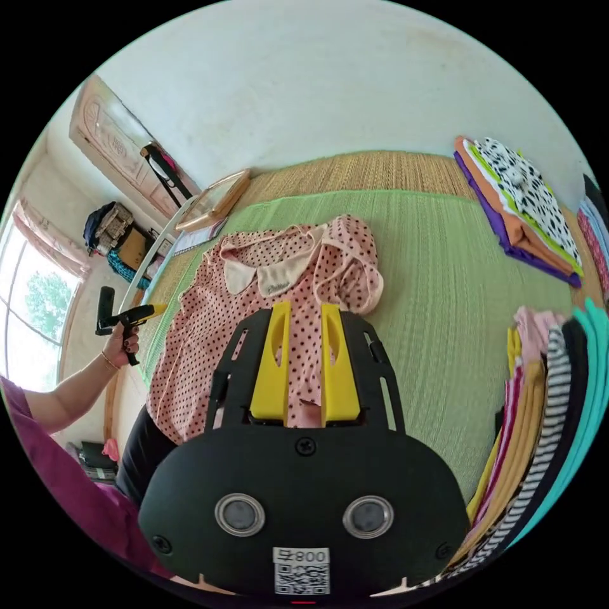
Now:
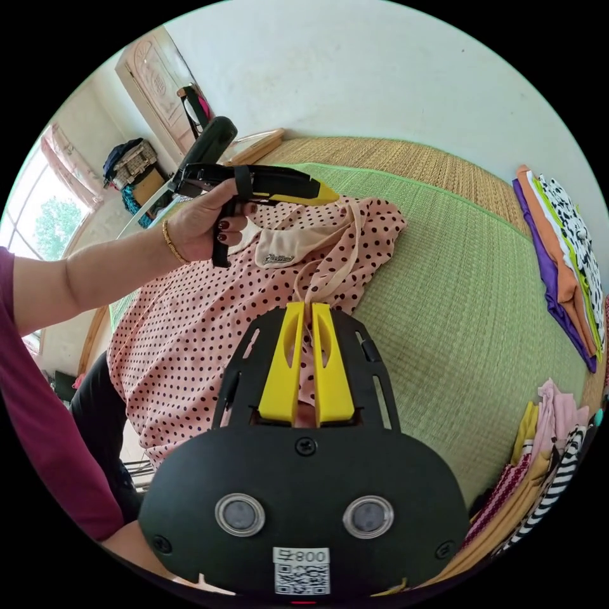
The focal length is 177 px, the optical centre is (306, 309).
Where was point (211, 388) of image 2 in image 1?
hidden
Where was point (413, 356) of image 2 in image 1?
[398, 332]
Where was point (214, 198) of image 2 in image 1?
moved
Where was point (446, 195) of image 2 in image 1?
[397, 194]
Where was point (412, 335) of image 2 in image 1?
[393, 316]
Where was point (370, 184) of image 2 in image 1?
[336, 205]
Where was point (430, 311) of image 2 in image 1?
[403, 295]
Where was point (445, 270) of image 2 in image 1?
[407, 260]
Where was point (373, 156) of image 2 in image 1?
[332, 176]
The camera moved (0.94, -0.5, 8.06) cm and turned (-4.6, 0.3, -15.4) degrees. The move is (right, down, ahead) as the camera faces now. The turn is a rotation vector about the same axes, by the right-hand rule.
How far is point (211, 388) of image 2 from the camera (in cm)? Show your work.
Same point in image 1: hidden, so can't triangulate
Depth ≈ 20.1 cm
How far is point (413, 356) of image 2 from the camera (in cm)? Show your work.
Same point in image 1: (398, 332)
Lens distortion: too large to triangulate
Depth ≈ 17.4 cm
